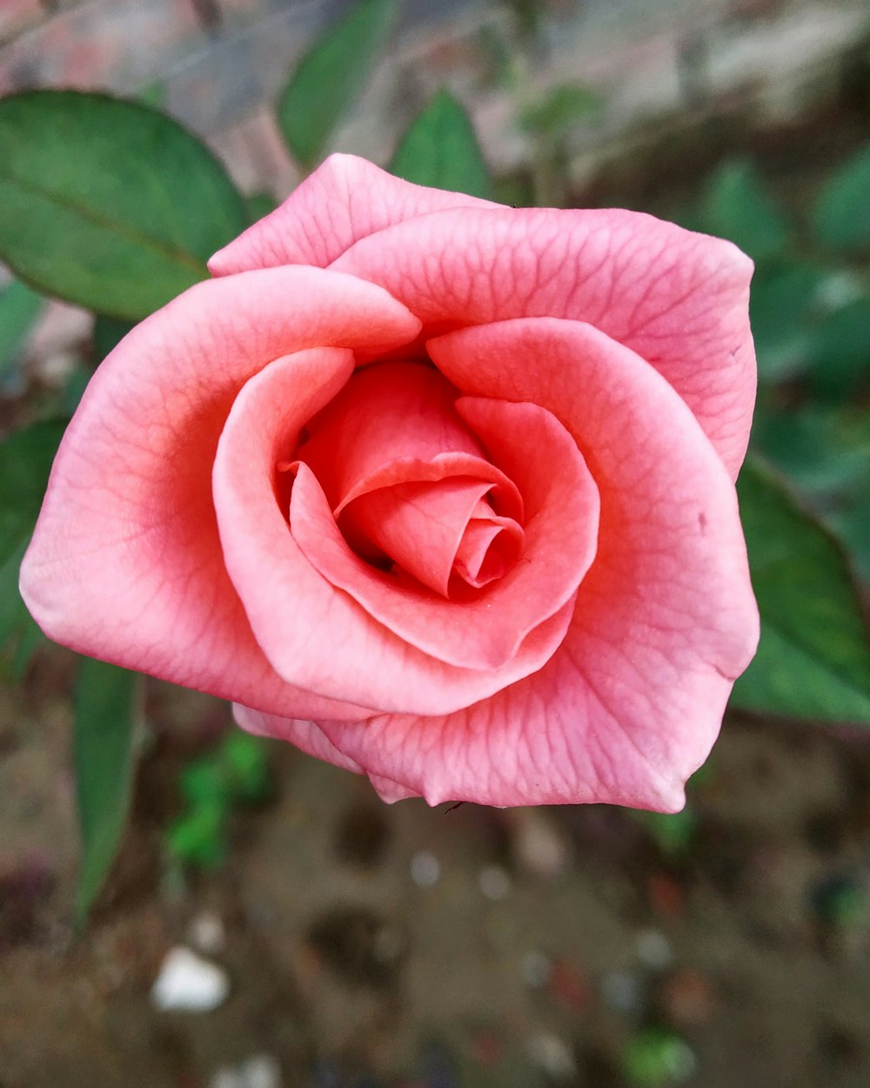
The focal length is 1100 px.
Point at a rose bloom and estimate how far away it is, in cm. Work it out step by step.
Position in the image: (429, 493)
Edges: (59, 466), (739, 520)
Size in the image = √((739 − 59)² + (520 − 466)²) = 682 px
Physical size ≈ 7.7 cm
Distance from the camera = focal length × physical size ÷ size in the image = 1100 × 7.7 ÷ 682 = 12.4 cm
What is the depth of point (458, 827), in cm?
40.5
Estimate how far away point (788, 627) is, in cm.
17.7
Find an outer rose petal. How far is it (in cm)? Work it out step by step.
Position in the image: (625, 601)
Edges: (564, 802), (638, 358)
Size in the image = √((638 − 564)² + (802 − 358)²) = 450 px
Physical size ≈ 5.1 cm
Distance from the camera = focal length × physical size ÷ size in the image = 1100 × 5.1 ÷ 450 = 12.5 cm
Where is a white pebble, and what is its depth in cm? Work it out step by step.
Position in the image: (190, 983)
Edges: (157, 980), (229, 987)
Size in the image = √((229 − 157)² + (987 − 980)²) = 72 px
Physical size ≈ 2.5 cm
Distance from the camera = focal length × physical size ÷ size in the image = 1100 × 2.5 ÷ 72 = 38.2 cm
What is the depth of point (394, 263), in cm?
12.2
